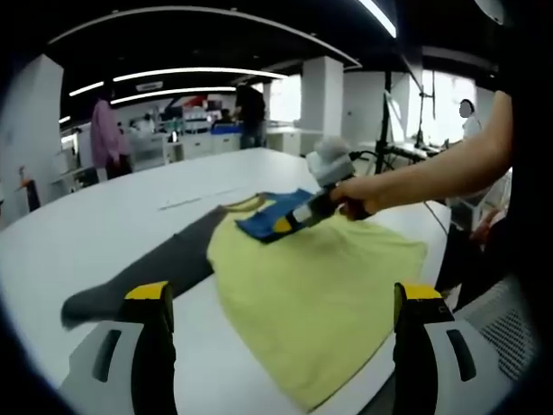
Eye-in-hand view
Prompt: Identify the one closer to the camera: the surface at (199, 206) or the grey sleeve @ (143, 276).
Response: Going with the grey sleeve @ (143, 276).

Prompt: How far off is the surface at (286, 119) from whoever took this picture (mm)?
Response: I'd say 5081 mm.

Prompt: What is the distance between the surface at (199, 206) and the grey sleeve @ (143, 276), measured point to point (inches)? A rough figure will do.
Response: Straight line: 10 in.

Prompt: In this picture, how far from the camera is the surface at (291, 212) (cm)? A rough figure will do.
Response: Somewhere near 33 cm.

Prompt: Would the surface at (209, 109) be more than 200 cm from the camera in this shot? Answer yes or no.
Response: yes

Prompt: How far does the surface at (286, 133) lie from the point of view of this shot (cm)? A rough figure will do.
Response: It's 299 cm away.

